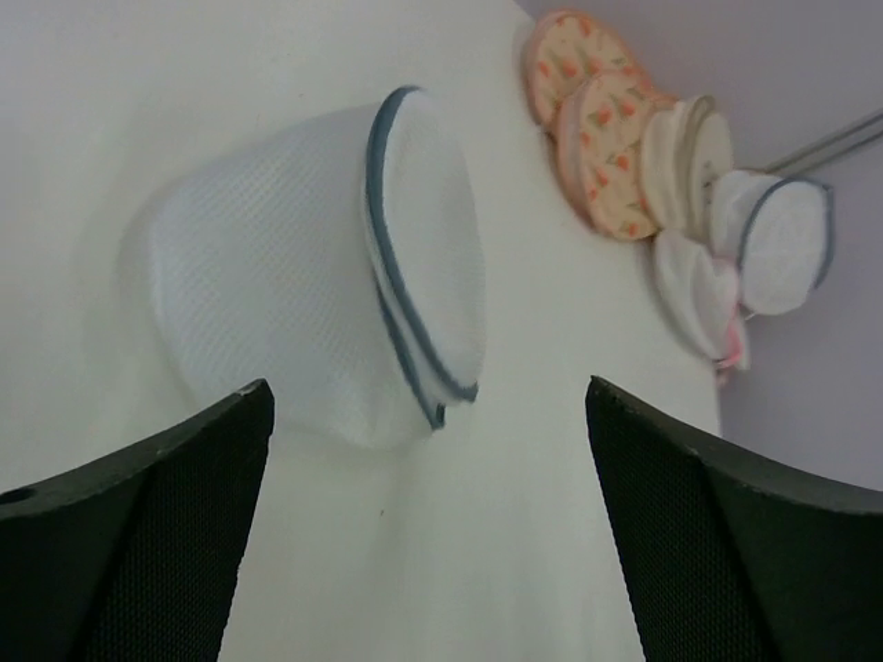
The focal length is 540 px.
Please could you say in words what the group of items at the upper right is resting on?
The group of items is resting on the pale, off-white surface.
Would you say the point seen at (x=297, y=276) is less than 20 centimeters from the gripper's fingertips? Return a boolean.
True
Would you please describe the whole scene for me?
A folded white textured cloth with blue-grey edging lies on a pale surface, with two black gripper fingers reaching in from the bottom of the view. Towards the upper right is a group of other folded, cloth-like items, some plain and pale and some peach with an orange pattern. The background on the right is a plain greyish purple.
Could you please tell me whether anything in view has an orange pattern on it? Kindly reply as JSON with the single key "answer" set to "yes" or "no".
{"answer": "yes"}
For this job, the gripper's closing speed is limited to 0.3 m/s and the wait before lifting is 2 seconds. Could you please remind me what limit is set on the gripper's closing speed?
0.3 m/s
